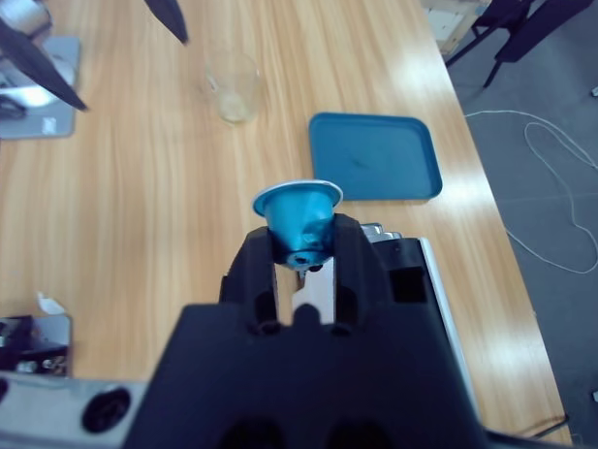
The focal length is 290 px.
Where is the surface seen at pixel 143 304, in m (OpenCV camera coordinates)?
(-0.201, 0.105, 0.373)

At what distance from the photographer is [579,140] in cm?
187.1

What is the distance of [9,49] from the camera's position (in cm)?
17.8

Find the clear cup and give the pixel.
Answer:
(231,85)

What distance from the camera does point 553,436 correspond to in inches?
16.27

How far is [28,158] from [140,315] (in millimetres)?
277

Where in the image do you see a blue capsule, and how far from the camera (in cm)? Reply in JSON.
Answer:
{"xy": [297, 221], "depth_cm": 11.0}

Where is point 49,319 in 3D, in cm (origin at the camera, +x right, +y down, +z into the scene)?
(-29.8, 11.3, 33.9)

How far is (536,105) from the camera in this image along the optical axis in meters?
1.892

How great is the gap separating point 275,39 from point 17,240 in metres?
0.532

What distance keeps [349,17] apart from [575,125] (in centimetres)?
220.4

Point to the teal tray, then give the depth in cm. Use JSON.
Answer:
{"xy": [374, 156], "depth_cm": 52.2}

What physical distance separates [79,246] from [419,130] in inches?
23.24

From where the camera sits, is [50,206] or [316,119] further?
[316,119]

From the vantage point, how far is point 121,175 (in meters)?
0.425

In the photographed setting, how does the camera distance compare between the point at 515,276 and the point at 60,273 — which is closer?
the point at 60,273

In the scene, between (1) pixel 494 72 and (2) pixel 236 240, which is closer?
(2) pixel 236 240

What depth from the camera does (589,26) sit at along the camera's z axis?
2.473m

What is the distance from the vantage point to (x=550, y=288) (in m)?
1.429

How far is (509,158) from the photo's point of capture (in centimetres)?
167.2
